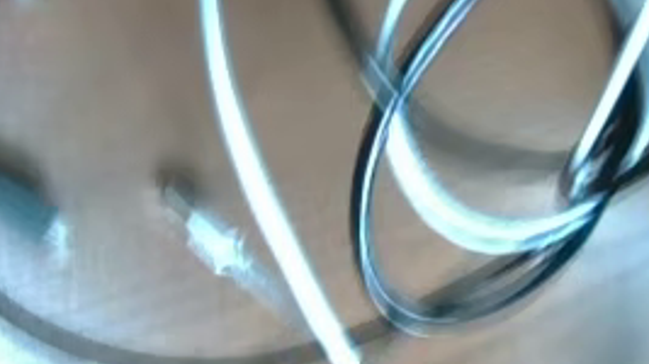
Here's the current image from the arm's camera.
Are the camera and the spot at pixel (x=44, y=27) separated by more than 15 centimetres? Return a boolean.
true
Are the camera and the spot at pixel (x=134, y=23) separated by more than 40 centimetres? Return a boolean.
false
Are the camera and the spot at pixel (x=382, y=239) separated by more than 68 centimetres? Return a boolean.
false
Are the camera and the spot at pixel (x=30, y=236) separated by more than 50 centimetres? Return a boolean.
false
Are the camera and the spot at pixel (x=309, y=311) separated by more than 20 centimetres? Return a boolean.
true
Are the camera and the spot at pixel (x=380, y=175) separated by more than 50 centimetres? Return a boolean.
false
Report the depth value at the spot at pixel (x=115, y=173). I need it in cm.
I'd say 23.9 centimetres.
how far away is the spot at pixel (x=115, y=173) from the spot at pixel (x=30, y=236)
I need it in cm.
Looks like 2.8 centimetres.
